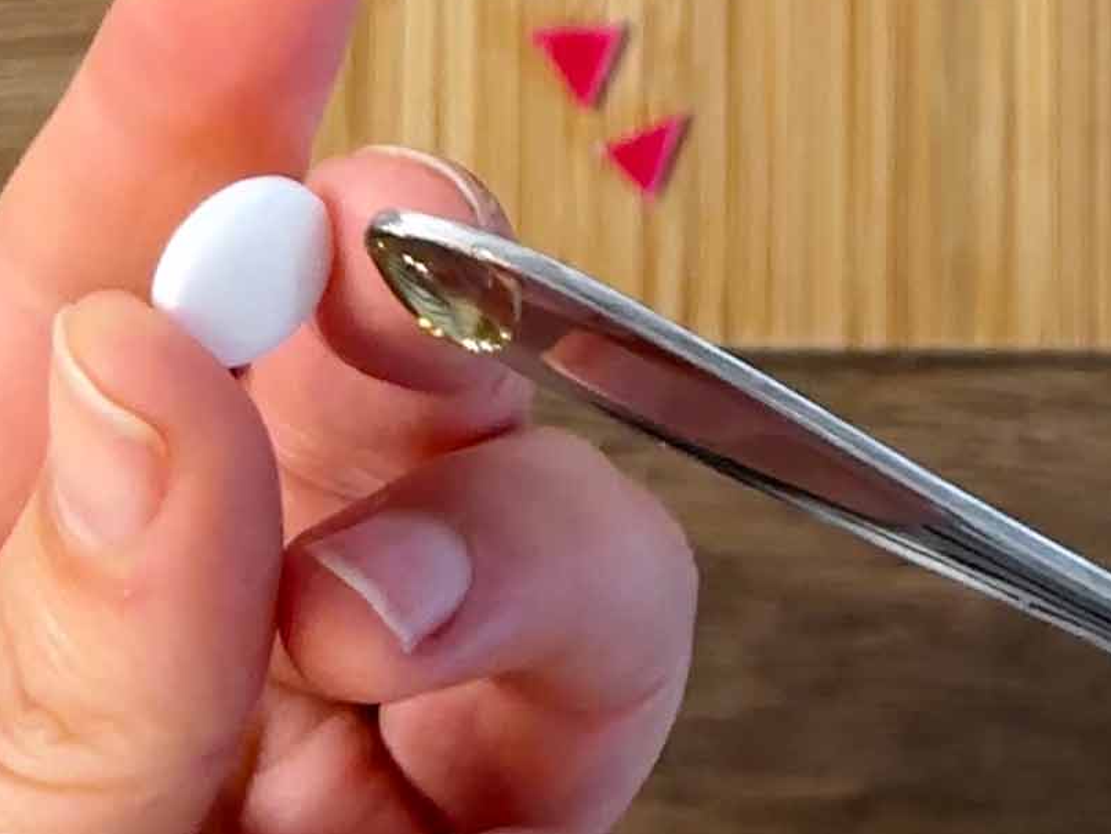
[request] Could you tell me whether the white candy disc at x=246, y=268 would fit into a gap 3 centimetres wide? Yes or no?
[reply] yes
